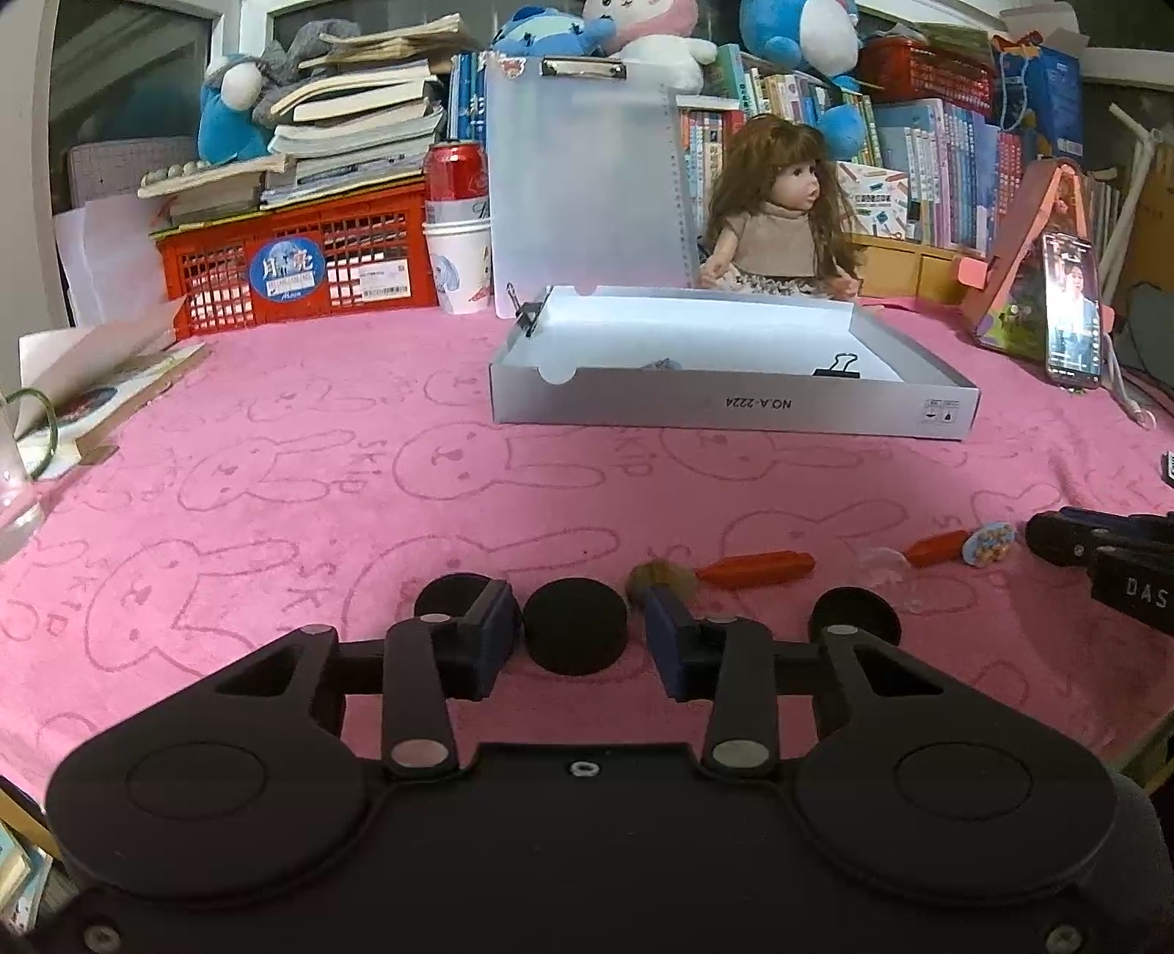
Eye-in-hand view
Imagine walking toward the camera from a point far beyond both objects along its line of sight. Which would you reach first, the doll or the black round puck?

the doll

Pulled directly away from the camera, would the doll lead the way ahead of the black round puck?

yes

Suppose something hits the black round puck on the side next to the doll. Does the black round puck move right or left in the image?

left

